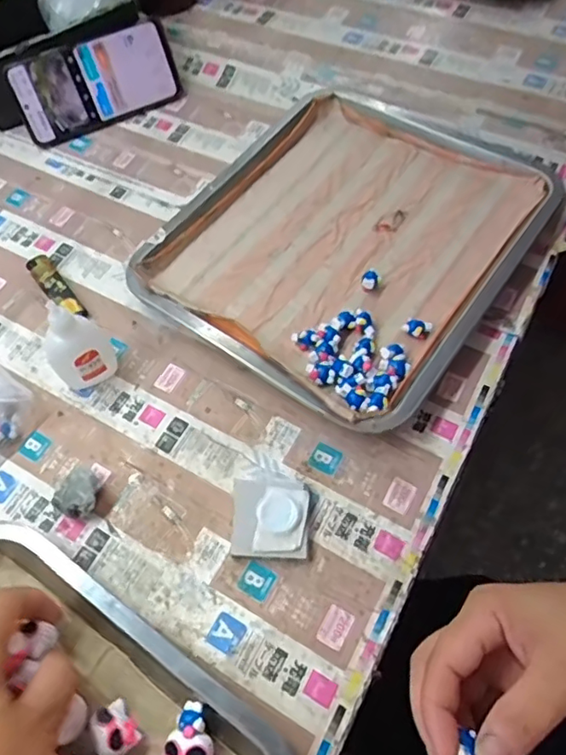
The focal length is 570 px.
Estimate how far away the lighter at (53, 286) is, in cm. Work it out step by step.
Edges: (39, 254), (83, 317)
Actual size parallel to the image plane ≈ 6.7 cm
Size in pixels = √((83 - 39)² + (317 - 254)²) = 77 px
Depth = focal length × actual size / size in pixels = 570 × 6.7 / 77 = 49.6 cm
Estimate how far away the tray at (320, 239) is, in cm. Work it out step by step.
Edges: (456, 133), (275, 388)
Actual size parallel to the image plane ≈ 27.5 cm
Size in pixels = √((456 - 275)² + (388 - 133)²) = 313 px
Depth = focal length × actual size / size in pixels = 570 × 27.5 / 313 = 50.1 cm
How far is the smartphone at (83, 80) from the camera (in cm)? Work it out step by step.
Edges: (17, 106), (170, 49)
Actual size parallel to the image plane ≈ 17.0 cm
Size in pixels = √((170 - 17)² + (106 - 49)²) = 163 px
Depth = focal length × actual size / size in pixels = 570 × 17.0 / 163 = 59.4 cm
